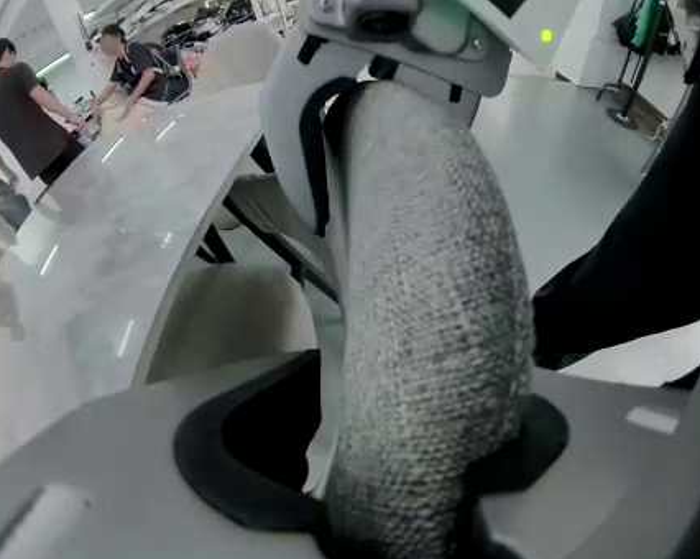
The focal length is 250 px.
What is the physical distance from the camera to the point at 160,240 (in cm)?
16.1

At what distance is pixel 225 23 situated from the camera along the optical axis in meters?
1.295

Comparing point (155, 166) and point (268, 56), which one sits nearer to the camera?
point (155, 166)

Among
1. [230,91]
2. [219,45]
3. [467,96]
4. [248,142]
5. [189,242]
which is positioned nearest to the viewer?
[467,96]

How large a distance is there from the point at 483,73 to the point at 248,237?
4.080 feet

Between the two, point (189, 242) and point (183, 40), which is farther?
point (183, 40)

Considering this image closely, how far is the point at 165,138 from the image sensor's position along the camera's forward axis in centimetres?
26.3

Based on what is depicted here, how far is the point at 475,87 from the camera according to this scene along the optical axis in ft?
0.343

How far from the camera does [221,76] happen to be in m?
0.582

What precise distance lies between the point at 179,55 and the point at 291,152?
2.687 meters

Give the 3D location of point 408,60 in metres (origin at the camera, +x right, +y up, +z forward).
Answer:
(0.030, 0.116, 0.098)

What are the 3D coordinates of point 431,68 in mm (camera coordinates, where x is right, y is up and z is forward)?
(44, 114, 100)

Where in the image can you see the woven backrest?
(428, 293)

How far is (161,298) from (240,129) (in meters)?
0.189

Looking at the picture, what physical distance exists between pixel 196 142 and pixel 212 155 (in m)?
0.060

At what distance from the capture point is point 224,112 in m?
0.258

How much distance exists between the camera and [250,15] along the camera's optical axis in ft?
4.160

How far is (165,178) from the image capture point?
0.674 ft
